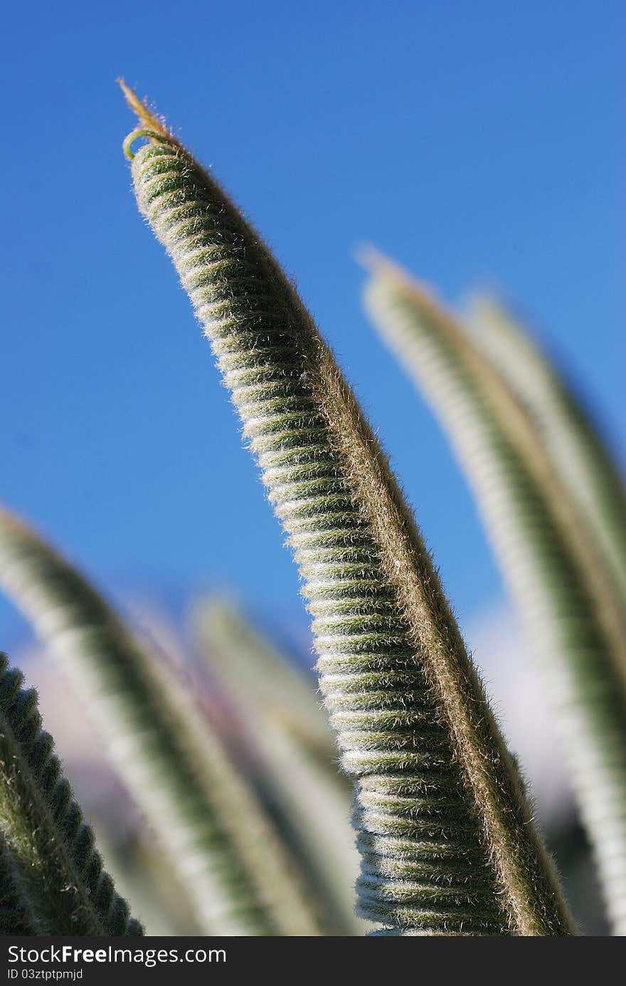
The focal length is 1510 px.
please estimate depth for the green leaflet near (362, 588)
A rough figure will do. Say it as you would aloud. One hundred sixty-six millimetres
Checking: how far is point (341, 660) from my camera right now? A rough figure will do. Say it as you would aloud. One hundred sixty-six millimetres
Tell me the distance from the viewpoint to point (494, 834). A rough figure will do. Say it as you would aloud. One hundred sixty-three millimetres
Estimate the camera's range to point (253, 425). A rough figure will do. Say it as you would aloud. One hundred seventy millimetres
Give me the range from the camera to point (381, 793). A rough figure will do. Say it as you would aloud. One hundred sixty-six millimetres
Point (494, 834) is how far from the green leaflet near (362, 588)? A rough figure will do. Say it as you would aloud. Thirty millimetres
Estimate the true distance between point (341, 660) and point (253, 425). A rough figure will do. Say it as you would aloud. Twenty-eight millimetres
